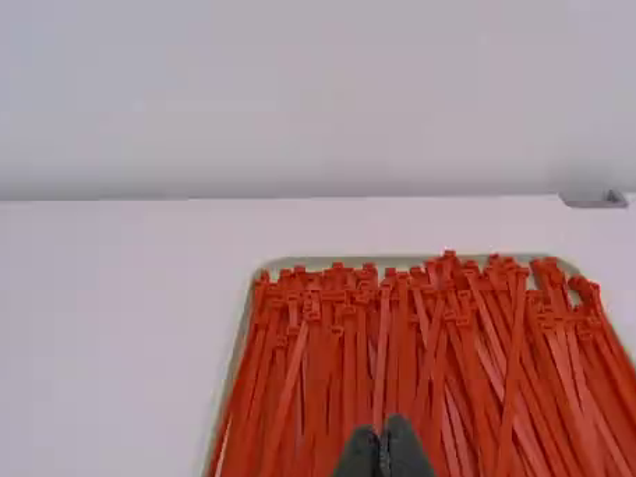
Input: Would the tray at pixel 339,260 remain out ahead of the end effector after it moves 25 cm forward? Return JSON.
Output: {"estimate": true}
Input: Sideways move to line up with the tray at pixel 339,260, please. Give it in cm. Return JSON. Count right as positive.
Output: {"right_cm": -3.3}
